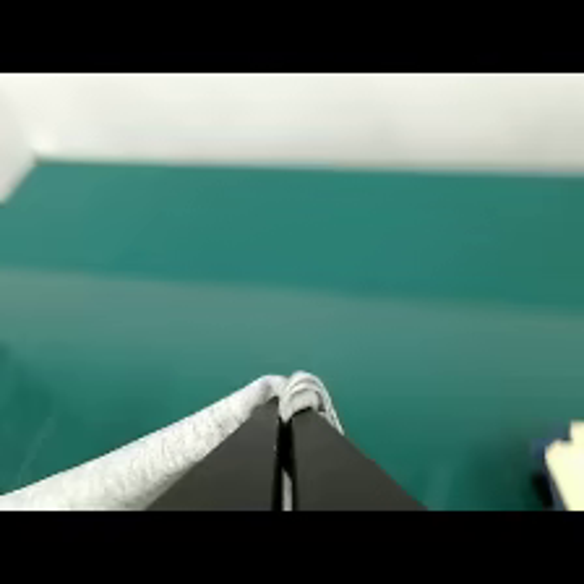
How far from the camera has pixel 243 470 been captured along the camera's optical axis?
11.9cm

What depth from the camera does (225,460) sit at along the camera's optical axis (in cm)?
12.4

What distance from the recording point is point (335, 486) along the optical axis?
11.1 centimetres

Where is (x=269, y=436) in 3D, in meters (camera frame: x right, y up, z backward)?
(0.004, -0.026, -0.137)

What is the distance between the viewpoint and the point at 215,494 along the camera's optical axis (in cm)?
10.9

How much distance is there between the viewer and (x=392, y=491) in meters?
0.109

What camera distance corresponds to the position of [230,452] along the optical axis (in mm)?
128

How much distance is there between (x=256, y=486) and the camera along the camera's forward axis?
114 millimetres

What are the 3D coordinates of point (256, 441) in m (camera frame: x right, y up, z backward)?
(0.001, -0.026, -0.133)

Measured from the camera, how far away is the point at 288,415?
15.0 cm

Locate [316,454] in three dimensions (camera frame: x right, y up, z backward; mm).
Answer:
(13, -28, -126)

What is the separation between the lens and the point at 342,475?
11.5 centimetres
